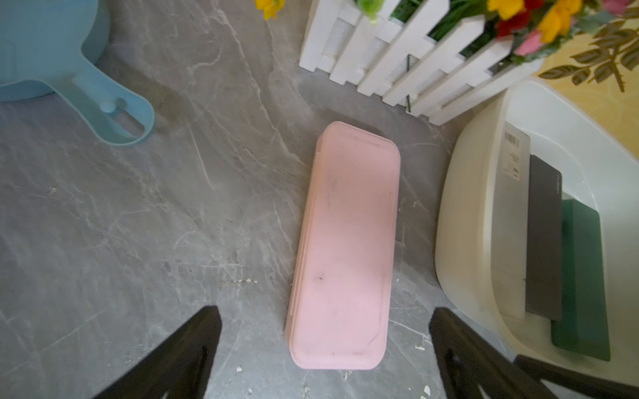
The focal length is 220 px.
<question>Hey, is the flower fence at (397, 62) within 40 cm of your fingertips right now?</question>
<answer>Yes.</answer>
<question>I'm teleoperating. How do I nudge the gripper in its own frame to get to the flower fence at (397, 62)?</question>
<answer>7.5 cm to the right, 9.7 cm up and 18.9 cm forward.</answer>
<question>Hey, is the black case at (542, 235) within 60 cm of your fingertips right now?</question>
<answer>Yes.</answer>
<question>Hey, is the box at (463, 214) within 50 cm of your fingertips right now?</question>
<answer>Yes.</answer>
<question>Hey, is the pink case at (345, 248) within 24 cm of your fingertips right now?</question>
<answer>Yes.</answer>
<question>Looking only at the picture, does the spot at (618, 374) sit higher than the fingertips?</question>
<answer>No.</answer>
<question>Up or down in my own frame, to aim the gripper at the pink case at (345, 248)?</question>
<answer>Down.</answer>
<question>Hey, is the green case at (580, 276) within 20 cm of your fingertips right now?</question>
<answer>No.</answer>
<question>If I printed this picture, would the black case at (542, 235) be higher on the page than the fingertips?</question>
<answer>Yes.</answer>
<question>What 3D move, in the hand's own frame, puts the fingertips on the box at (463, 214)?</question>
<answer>14.6 cm to the right, 3.4 cm down and 13.3 cm forward.</answer>
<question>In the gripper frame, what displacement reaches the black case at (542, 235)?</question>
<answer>28.9 cm to the right, 9.0 cm down and 17.4 cm forward.</answer>
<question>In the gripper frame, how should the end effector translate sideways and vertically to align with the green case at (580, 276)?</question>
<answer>34.9 cm to the right and 14.1 cm down.</answer>
